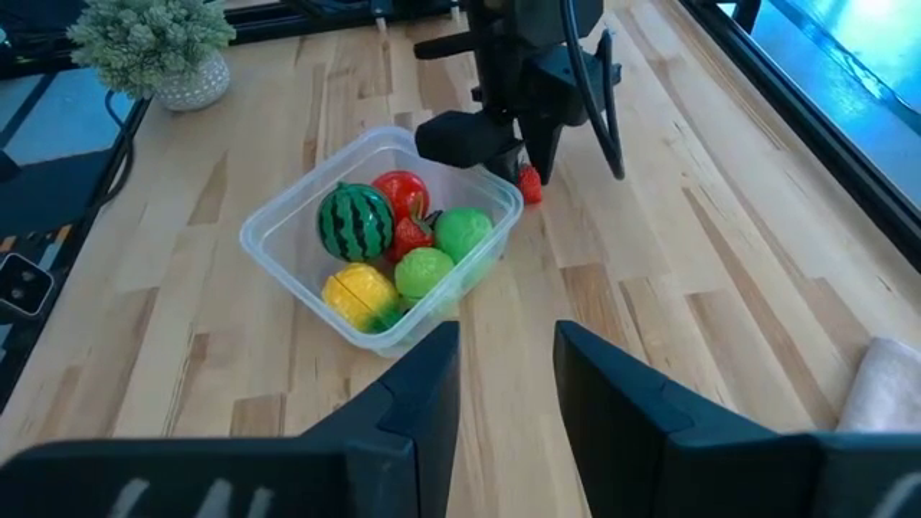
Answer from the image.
The gripper's remaining advance to be level with the red tomato is 29.5 centimeters.
For alignment with the red tomato, the direction of travel is left.
The separation between the fingertips and the dark-striped green watermelon measures 28.3 centimeters.
